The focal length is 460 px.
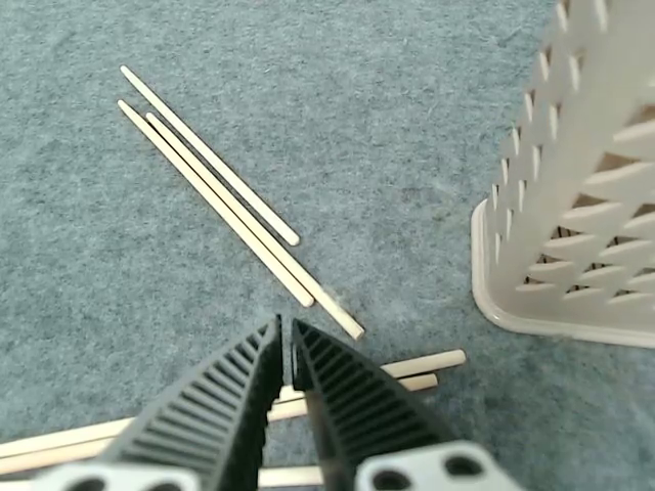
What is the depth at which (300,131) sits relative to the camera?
0.254 metres

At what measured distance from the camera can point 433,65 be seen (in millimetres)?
281

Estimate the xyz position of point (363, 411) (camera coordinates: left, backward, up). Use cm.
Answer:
(-0.7, -8.9, -3.2)

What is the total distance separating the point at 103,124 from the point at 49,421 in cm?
16.6

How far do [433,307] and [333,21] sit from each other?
21.9 cm

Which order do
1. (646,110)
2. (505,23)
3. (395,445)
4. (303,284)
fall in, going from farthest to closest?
(505,23)
(303,284)
(646,110)
(395,445)

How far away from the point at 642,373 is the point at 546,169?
0.100 m

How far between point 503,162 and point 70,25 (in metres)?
0.318

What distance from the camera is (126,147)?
0.254 m

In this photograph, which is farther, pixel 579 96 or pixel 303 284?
pixel 303 284

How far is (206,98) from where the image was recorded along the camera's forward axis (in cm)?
27.5

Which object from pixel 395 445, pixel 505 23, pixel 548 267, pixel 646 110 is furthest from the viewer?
pixel 505 23

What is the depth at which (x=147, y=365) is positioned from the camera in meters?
0.185

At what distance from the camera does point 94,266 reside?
0.212 metres

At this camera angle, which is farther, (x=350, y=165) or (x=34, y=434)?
(x=350, y=165)

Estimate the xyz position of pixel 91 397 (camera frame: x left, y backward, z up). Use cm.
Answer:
(9.1, -18.0, -5.8)

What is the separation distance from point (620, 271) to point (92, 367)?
196 mm

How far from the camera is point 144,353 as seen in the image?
188 mm

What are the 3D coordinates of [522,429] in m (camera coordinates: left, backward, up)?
(-0.070, -0.165, -0.065)

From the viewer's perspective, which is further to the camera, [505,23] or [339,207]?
[505,23]

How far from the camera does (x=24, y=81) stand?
0.966 ft

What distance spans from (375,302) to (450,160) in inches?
3.56

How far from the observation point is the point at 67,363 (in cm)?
18.7
